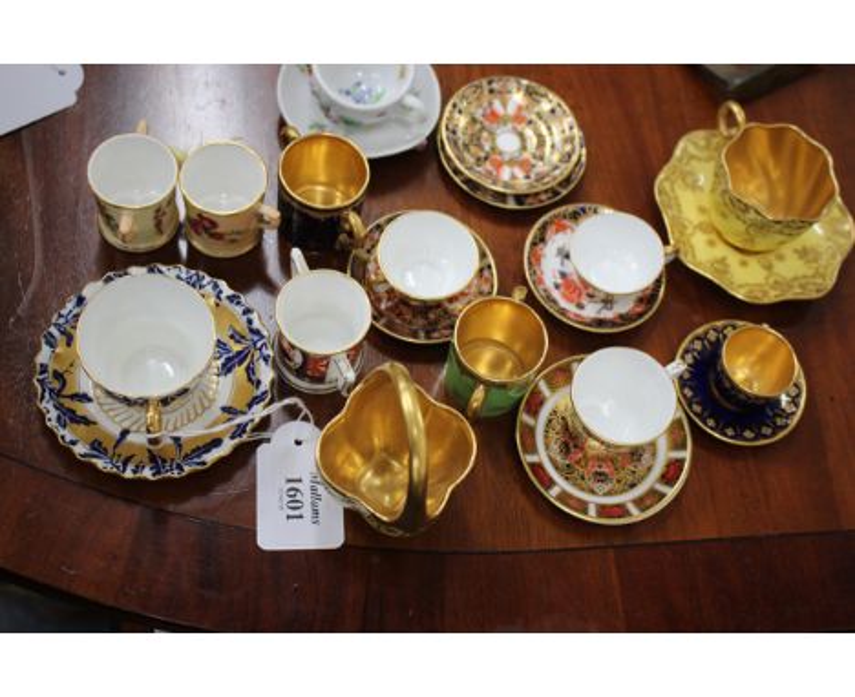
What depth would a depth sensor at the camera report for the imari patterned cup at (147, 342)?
Around 69.9cm.
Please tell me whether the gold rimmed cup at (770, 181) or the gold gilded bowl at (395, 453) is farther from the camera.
The gold rimmed cup.
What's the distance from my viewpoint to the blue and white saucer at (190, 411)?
Around 69.1cm.
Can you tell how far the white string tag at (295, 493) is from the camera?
Around 69.5cm.
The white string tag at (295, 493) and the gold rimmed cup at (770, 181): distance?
Around 33.7cm.
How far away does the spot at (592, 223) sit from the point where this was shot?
Around 77.7cm.
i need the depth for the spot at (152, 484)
Around 68.4cm.
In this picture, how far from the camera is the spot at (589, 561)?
Around 70.6cm.
